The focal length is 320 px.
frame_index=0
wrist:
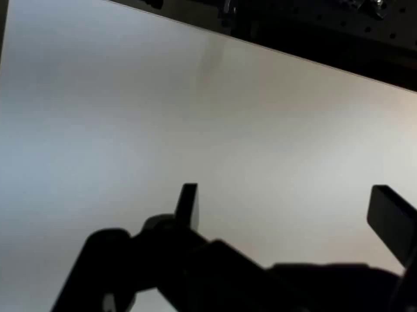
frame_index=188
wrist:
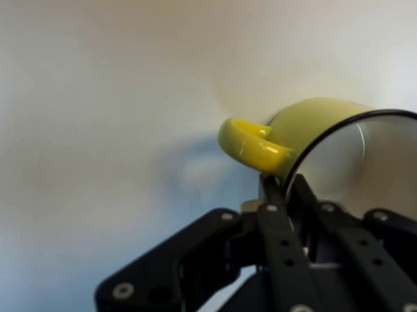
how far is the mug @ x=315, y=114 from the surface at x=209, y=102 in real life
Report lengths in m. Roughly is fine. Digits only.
0.08

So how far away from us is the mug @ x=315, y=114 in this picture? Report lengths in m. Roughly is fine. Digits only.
0.17

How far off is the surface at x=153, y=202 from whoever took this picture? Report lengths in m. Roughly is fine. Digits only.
0.24

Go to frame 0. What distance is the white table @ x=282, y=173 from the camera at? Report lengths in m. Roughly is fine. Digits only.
0.46

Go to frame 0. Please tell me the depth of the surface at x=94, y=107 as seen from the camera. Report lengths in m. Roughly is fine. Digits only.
0.51

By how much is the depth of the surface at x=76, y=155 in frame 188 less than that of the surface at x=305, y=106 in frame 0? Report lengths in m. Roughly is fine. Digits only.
0.20

